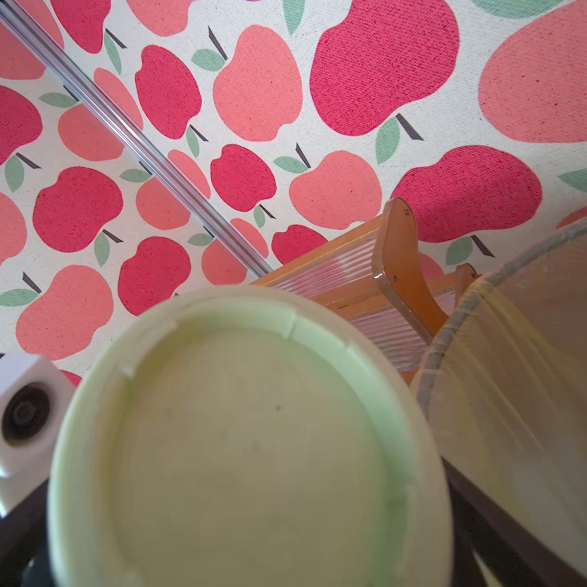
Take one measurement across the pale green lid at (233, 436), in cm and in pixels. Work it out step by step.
Actual span: about 7.8 cm
Edge pixels: (59, 436), (430, 436)
Span in the image = 430 - 59 = 371 px
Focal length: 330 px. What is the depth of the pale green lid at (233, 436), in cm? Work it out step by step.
Distance from the camera = focal length * actual span / span in the image = 330 * 7.8 / 371 = 6.9 cm
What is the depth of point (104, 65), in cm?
66.6
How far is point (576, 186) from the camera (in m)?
0.369
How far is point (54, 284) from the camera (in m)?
0.660
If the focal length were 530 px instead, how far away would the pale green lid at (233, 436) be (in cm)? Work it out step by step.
Distance from the camera = focal length * actual span / span in the image = 530 * 7.8 / 371 = 11.1 cm
